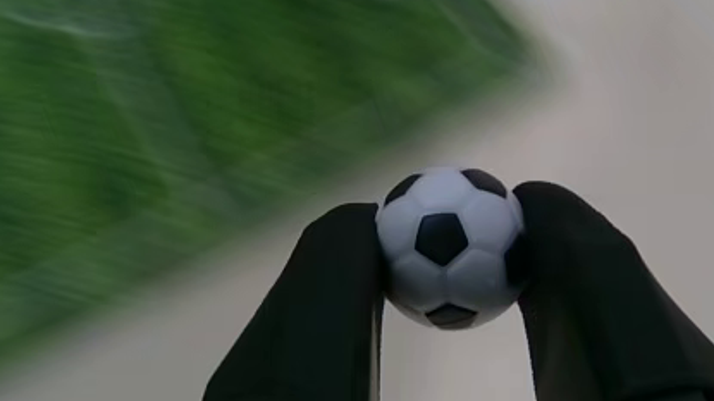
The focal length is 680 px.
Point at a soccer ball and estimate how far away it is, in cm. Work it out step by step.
Pixel: (449, 241)
Opposite edges: (443, 169), (463, 328)
Apparent size = √((463 − 443)² + (328 − 169)²) = 160 px
True size ≈ 2.1 cm
Distance = focal length × true size / apparent size = 680 × 2.1 / 160 = 8.9 cm
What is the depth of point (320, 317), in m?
0.068
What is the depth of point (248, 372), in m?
0.063
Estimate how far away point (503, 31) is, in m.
0.227
